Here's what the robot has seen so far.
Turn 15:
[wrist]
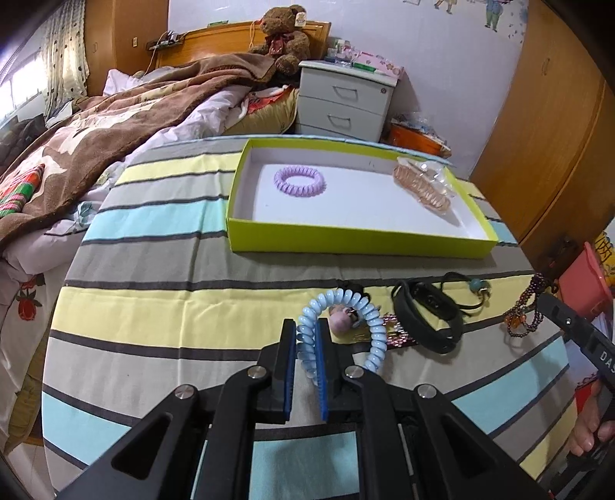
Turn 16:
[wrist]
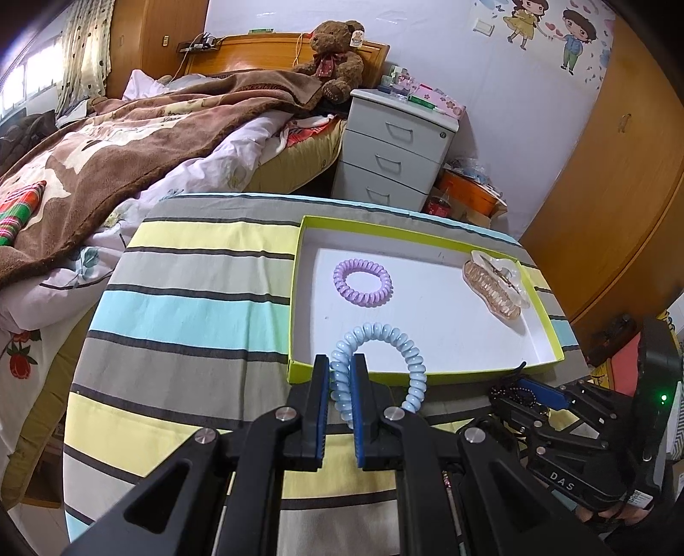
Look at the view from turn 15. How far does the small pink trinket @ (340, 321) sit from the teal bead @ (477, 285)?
15.6 centimetres

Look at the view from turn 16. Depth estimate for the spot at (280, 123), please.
70.2 centimetres

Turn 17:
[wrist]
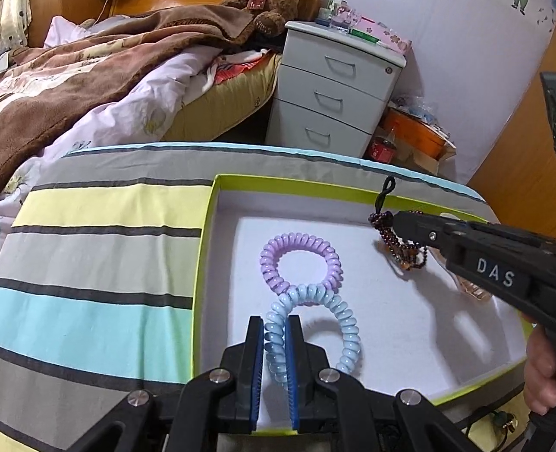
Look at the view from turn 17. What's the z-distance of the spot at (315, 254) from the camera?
18.4 centimetres

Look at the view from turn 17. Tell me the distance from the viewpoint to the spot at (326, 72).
78.1 centimetres

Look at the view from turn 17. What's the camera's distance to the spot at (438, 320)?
17.0 centimetres

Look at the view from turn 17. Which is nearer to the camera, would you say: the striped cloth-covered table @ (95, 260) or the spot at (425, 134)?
The striped cloth-covered table @ (95, 260)

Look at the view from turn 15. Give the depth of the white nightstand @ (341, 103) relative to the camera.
81.6 centimetres

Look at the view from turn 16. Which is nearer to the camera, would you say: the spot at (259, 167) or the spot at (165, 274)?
The spot at (165, 274)

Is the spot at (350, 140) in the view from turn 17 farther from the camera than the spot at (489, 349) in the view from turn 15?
Yes

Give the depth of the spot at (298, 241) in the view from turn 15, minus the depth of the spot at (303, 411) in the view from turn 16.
10.3 centimetres

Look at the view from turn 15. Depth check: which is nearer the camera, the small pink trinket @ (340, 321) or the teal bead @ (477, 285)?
The small pink trinket

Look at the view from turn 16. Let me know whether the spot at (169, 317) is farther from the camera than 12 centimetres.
Yes

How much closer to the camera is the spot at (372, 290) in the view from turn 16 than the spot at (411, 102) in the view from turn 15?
77.7 centimetres

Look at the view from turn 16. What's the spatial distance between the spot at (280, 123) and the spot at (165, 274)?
72.6 centimetres

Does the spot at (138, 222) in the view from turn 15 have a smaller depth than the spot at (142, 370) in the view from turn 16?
No

